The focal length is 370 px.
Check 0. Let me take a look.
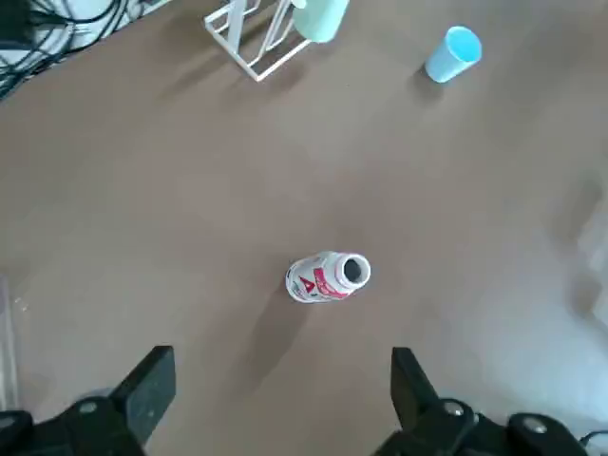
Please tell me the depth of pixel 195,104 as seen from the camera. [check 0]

approx. 59.4 centimetres

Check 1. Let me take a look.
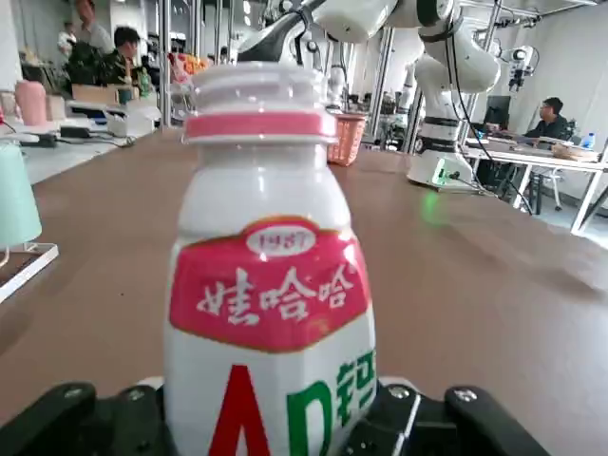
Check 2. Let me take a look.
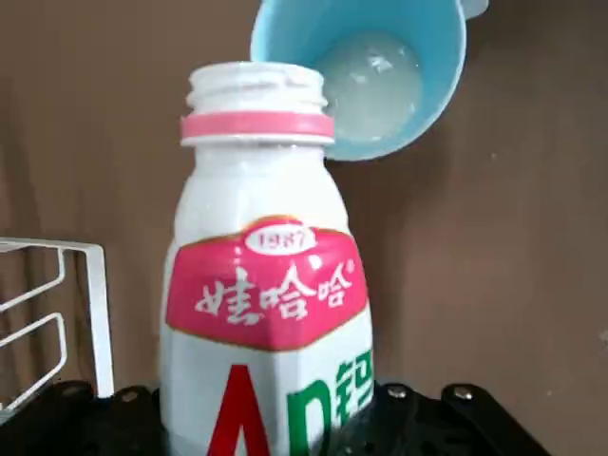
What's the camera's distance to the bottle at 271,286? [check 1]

approx. 7.4 centimetres

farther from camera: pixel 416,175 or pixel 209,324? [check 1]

pixel 416,175

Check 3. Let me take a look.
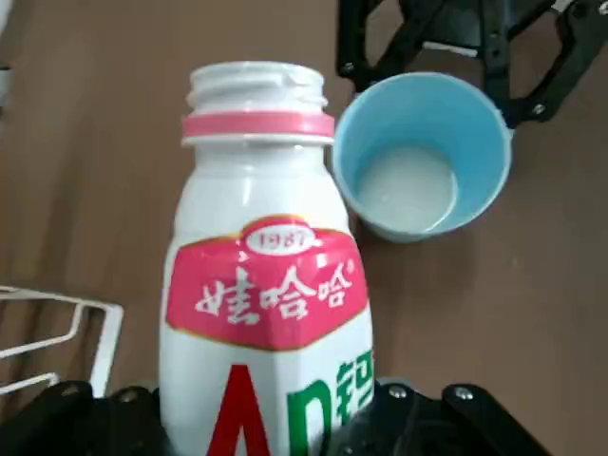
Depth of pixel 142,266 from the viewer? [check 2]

approx. 26.3 centimetres

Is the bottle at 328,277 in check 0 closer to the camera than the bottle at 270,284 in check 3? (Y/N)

N

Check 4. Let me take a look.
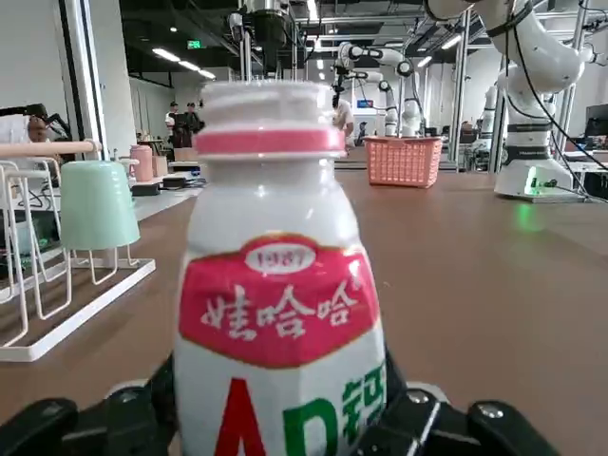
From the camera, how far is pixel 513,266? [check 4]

approx. 52.7 centimetres

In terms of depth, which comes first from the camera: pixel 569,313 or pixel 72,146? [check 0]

pixel 72,146

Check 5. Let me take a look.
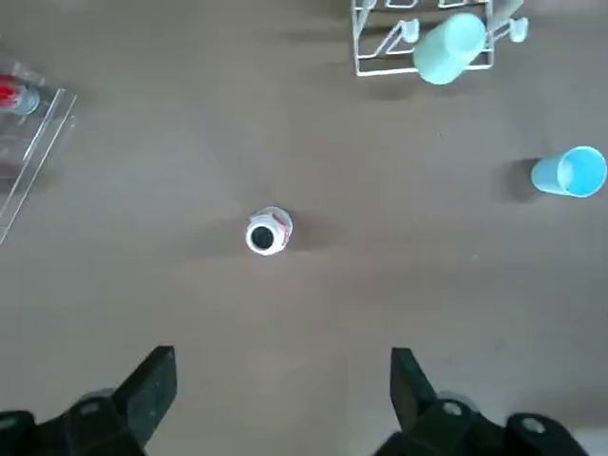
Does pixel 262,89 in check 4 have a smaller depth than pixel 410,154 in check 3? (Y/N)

Y

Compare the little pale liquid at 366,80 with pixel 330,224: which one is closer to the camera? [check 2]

pixel 330,224

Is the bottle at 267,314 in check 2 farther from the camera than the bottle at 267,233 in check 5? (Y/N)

N

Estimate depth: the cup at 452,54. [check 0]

approx. 66.8 centimetres

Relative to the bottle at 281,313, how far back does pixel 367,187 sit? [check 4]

approx. 124.0 centimetres

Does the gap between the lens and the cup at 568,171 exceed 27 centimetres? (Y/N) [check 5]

Y

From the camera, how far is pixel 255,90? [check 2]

approx. 8.3 centimetres

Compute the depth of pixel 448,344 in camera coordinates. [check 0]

approx. 64.4 centimetres

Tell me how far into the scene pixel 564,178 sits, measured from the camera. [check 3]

approx. 22.9 centimetres

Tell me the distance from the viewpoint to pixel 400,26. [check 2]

approx. 17.4 centimetres

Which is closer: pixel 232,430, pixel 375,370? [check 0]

pixel 232,430

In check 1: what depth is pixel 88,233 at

approx. 54.7 centimetres

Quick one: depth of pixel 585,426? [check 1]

approx. 31.2 centimetres

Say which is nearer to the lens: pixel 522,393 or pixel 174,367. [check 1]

pixel 174,367

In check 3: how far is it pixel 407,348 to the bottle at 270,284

approx. 17.7 centimetres

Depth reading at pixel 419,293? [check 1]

approx. 49.9 centimetres

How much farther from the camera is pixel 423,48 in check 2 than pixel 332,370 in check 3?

8.8 centimetres

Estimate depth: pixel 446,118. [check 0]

approx. 74.9 centimetres

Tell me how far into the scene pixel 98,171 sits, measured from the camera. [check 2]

approx. 25.8 centimetres

